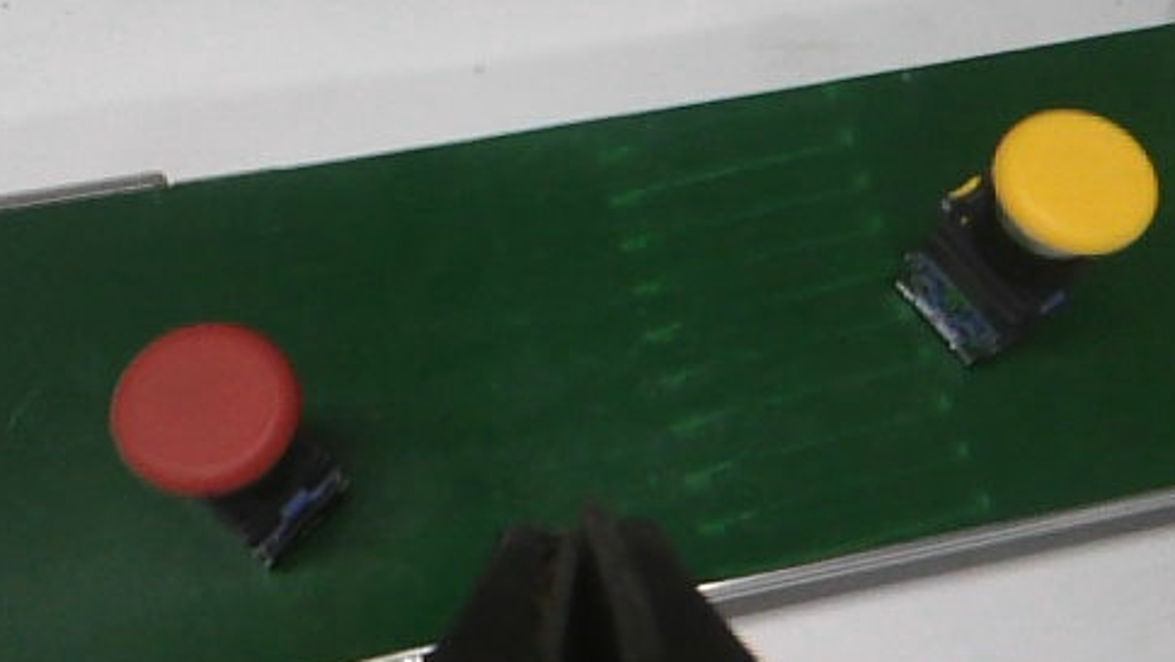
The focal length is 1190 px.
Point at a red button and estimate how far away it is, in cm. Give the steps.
Pixel: (207, 401)
Endpoints: (155, 486), (258, 332)
Apparent size = √((258 - 155)² + (486 - 332)²) = 185 px
True size ≈ 4.0 cm
Depth = focal length × true size / apparent size = 1190 × 4.0 / 185 = 25.7 cm
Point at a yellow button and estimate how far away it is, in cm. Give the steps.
Pixel: (1072, 175)
Endpoints: (994, 181), (1156, 181)
Apparent size = 1156 - 994 = 162 px
True size ≈ 3.7 cm
Depth = focal length × true size / apparent size = 1190 × 3.7 / 162 = 27.2 cm
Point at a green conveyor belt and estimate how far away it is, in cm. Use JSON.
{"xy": [631, 311], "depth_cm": 34.4}
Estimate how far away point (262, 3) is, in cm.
45.5
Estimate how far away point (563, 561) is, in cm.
11.2
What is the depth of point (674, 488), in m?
0.326
